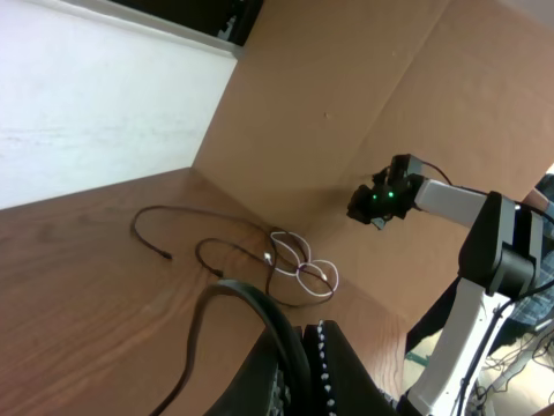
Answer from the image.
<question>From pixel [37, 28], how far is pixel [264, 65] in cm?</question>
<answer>58.2 cm.</answer>
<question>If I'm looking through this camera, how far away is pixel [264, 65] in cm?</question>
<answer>102.7 cm.</answer>
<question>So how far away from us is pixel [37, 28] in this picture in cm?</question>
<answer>55.1 cm.</answer>
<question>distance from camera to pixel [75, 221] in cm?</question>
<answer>75.5 cm.</answer>
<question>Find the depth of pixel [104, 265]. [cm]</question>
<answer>69.8 cm.</answer>
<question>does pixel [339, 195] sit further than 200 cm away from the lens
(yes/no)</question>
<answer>No.</answer>
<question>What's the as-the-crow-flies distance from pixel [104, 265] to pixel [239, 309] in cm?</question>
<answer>26.7 cm.</answer>
